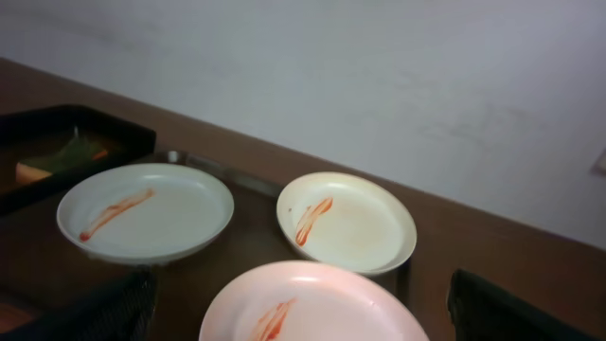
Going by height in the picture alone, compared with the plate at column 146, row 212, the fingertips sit lower.
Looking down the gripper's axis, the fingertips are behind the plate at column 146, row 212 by 25.3 cm.
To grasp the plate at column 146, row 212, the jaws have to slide left.
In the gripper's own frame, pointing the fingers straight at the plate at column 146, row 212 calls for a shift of 19.5 cm to the left and 13.7 cm down.
